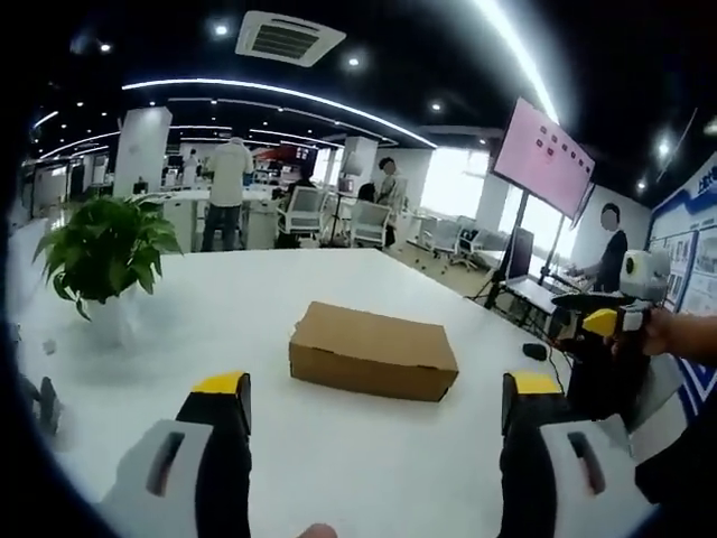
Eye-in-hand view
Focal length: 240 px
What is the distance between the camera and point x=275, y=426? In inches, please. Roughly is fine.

Maybe 11 inches.

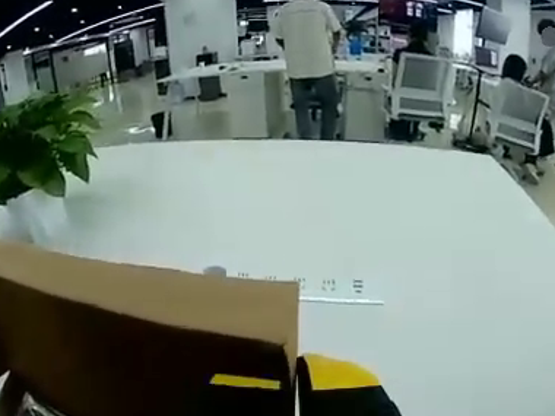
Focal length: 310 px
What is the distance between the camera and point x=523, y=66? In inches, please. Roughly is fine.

Maybe 73 inches.

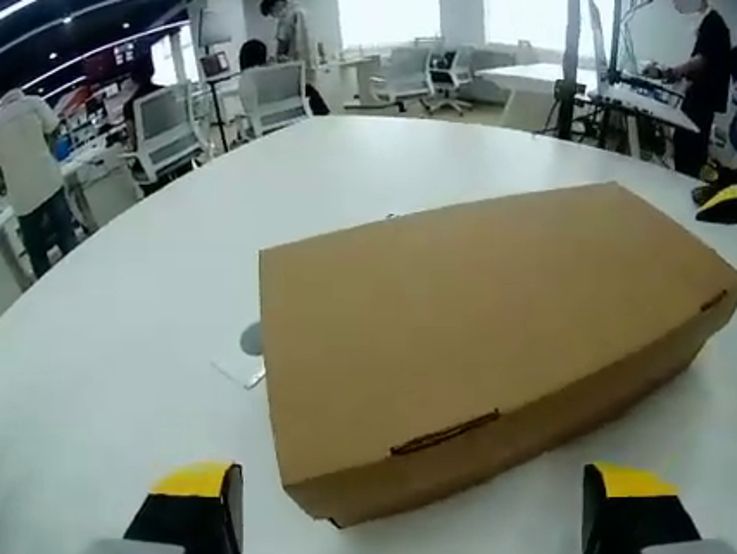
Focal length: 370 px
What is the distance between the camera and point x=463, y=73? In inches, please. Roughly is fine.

Maybe 136 inches.

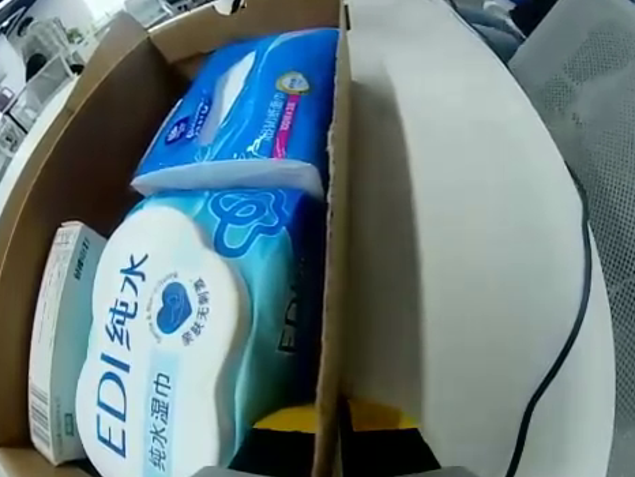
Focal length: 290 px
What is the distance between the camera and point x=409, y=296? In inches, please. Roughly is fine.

Maybe 5 inches.

